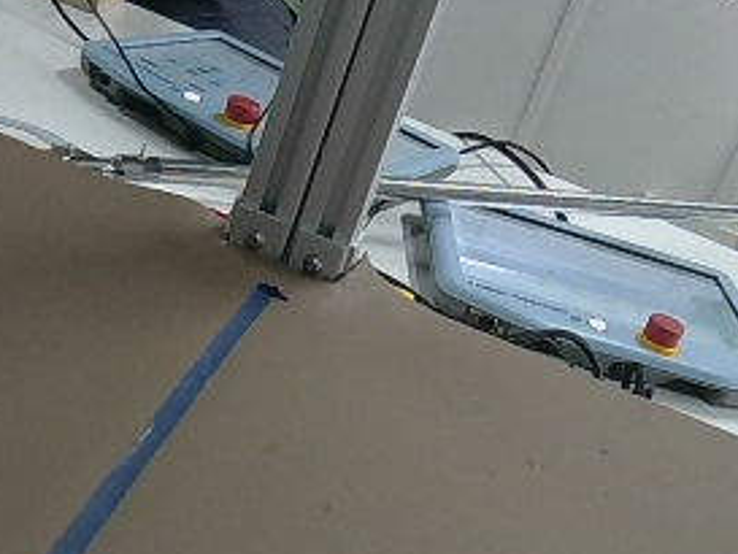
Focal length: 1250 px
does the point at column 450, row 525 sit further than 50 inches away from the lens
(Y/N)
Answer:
N.
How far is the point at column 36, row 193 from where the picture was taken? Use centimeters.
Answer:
Roughly 64.0 centimeters.
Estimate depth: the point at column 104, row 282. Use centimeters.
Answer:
Roughly 58.1 centimeters.
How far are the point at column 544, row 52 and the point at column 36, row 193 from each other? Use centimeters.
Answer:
Roughly 197.7 centimeters.
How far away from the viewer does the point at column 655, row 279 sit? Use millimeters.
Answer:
Roughly 1066 millimeters.
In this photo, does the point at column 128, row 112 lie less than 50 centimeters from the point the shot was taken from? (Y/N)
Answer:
N.
